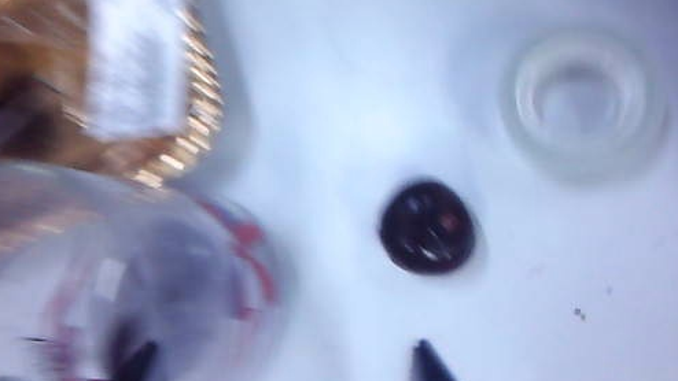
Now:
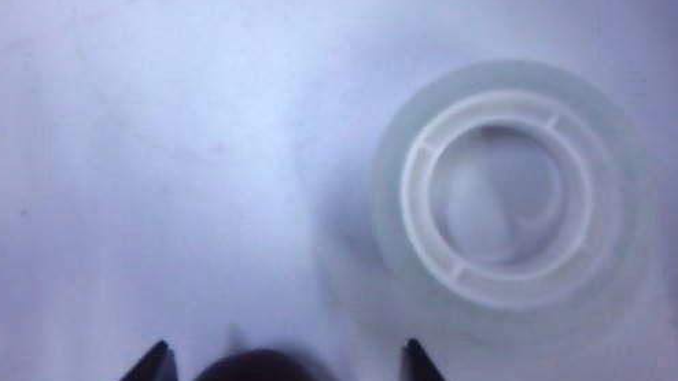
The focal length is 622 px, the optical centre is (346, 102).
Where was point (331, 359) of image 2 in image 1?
[470, 196]
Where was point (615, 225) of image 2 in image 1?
[639, 115]
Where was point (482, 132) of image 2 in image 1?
[565, 71]
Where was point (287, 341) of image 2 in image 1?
[444, 185]
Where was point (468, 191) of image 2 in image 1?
[556, 104]
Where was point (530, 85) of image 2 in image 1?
[593, 37]
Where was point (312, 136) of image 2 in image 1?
[463, 71]
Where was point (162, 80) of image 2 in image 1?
[377, 38]
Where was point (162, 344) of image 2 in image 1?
on the gripper
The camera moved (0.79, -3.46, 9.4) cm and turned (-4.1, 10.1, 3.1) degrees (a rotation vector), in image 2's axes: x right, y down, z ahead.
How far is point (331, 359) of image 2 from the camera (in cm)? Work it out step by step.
In image 1: (470, 196)
Lens distortion: small
Corrected for the turn = (470, 196) rotated by (4.1, -10.1, -3.1) degrees = (362, 146)
Parallax in y = 146 − 359 = -213 px
Pixels from centre = 146 − 102 = 44 px
Depth = (focal length × move down − pixels from centre × move ahead) ÷ parallax = (622 × (-3.46) − 44 × 9.4) ÷ (-213) = (-2152.12 − 413.6) ÷ (-213) = -2565.72 ÷ (-213) = 12.0 cm
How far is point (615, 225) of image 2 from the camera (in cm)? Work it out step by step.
In image 1: (639, 115)
Lens distortion: small
Corrected for the turn = (639, 115) rotated by (4.1, -10.1, -3.1) degrees = (514, 59)
Parallax in y = 59 − 225 = -166 px
Pixels from centre = 59 − 102 = -43 px
Depth = (focal length × move down − pixels from centre × move ahead) ÷ parallax = (622 × (-3.46) − (-43) × 9.4) ÷ (-166) = (-2152.12 − (-404.2)) ÷ (-166) = -1747.92 ÷ (-166) = 10.5 cm
